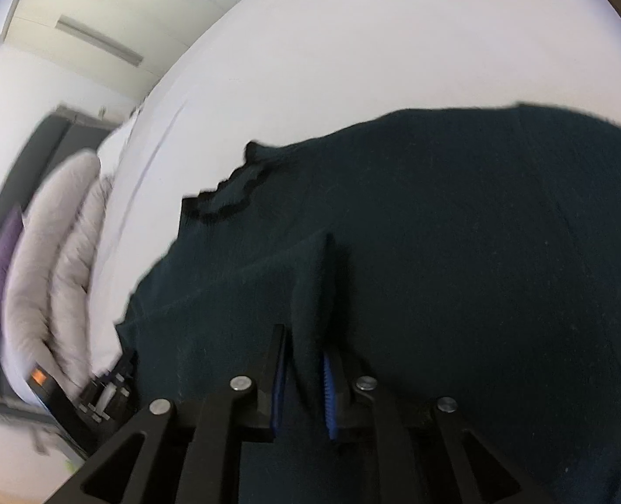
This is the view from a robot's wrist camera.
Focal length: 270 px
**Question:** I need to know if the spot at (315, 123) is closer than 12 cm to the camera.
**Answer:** nope

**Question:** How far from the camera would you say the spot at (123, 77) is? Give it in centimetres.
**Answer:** Maybe 145.3 cm.

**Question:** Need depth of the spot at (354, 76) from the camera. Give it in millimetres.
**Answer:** Roughly 146 mm.

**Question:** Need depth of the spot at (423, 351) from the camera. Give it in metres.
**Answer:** Roughly 0.091 m from the viewpoint.

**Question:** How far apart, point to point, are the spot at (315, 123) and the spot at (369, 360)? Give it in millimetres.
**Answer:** Roughly 141 mm in a straight line.

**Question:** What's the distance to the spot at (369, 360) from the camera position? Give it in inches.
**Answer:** The camera is 4.1 in from the spot at (369, 360).

